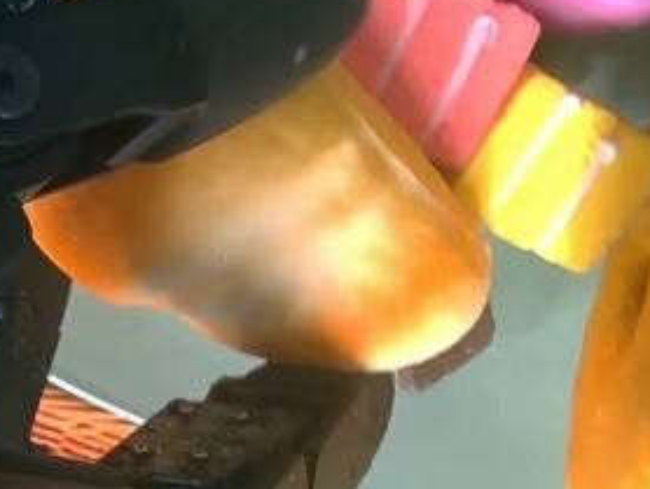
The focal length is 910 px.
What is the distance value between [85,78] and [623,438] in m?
0.098

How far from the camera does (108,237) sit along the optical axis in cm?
12.6

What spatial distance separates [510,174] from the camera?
0.156m

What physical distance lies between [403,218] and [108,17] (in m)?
0.056

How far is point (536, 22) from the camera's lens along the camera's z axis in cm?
14.7

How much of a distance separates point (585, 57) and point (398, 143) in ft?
0.171

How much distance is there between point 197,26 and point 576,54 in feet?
0.300

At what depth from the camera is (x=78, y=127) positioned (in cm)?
8.2

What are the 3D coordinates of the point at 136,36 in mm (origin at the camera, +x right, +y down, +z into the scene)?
(-18, -20, 87)

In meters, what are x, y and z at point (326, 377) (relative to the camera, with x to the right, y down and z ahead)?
(0.000, 0.020, 0.135)

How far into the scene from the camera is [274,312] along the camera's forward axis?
13.2cm

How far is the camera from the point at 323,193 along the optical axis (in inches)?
4.86

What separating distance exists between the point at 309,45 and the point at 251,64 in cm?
1.0

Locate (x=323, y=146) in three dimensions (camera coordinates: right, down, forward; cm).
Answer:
(0.0, -1.3, 12.1)

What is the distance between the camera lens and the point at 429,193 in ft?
0.431

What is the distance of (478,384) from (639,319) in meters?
0.093

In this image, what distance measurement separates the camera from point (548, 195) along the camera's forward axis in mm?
156

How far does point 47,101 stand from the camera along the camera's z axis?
8.0 centimetres
